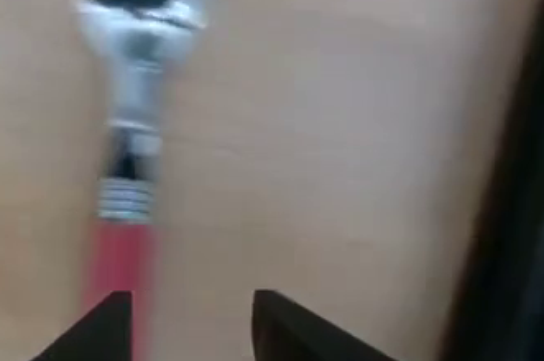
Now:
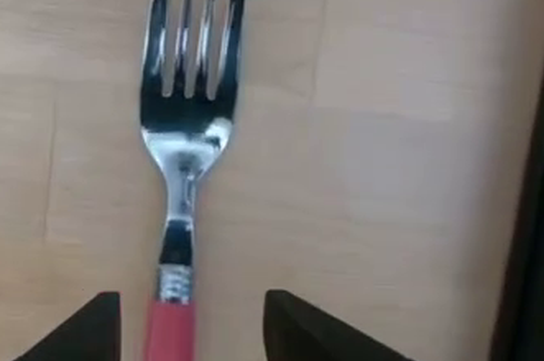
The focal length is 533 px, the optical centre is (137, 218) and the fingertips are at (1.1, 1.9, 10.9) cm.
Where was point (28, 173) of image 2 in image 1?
out of view
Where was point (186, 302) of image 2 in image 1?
[139, 223]
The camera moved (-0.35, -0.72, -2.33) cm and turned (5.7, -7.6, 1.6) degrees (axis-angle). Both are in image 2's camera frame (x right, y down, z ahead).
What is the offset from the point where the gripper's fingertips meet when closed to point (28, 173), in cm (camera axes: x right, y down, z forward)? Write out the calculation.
Match in image 1: out of view, so can't triangulate
Estimated depth ≈ 14.2 cm
Right of the camera = (x - centre x) × depth / focal length = (28 - 137) × 14.2 / 533 = -2.9 cm
Down from the camera = (y - centre y) × depth / focal length = (173 - 218) × 14.2 / 533 = -1.2 cm
Offset = (right, down, depth) - fingertips = (-2.9, -1.2, 14.2) - (1.1, 1.9, 10.9) = (-4.0, -3.1, 3.3) cm
If I closed now, would that point be between the fingertips? no
